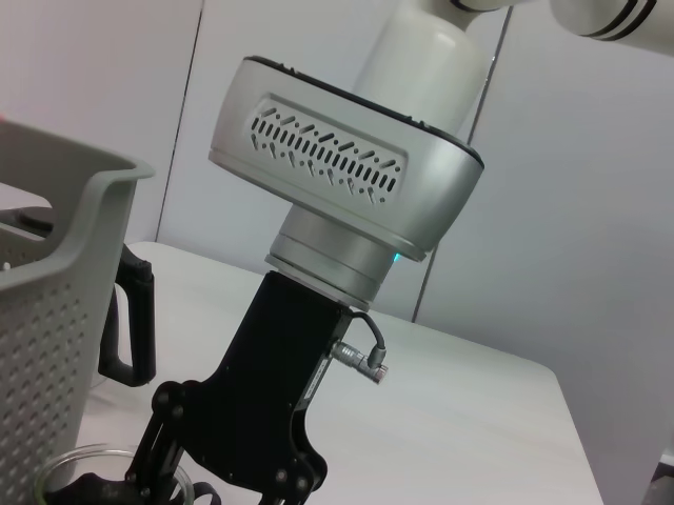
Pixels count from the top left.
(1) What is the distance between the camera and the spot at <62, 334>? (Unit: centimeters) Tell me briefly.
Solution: Somewhere near 29.9 centimetres.
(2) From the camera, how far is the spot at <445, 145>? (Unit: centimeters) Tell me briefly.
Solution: About 25.1 centimetres from the camera.
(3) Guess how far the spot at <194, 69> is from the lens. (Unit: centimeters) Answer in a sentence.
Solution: It's roughly 87.8 centimetres from the lens.
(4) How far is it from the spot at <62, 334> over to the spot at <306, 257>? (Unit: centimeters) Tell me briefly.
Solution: ~12.2 centimetres
